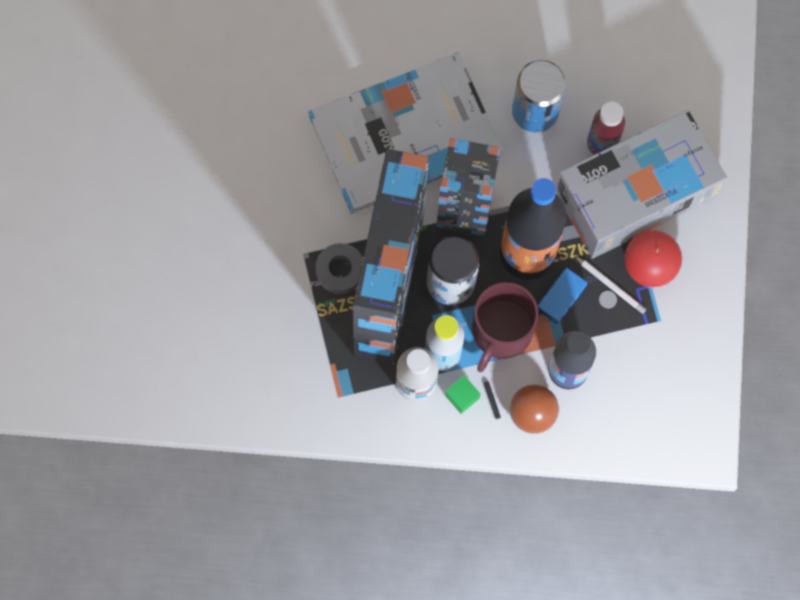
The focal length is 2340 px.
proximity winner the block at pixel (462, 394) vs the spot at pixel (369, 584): block at pixel (462, 394)
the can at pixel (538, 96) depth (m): 3.13
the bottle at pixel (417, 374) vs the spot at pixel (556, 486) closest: bottle at pixel (417, 374)
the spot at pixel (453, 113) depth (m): 3.23
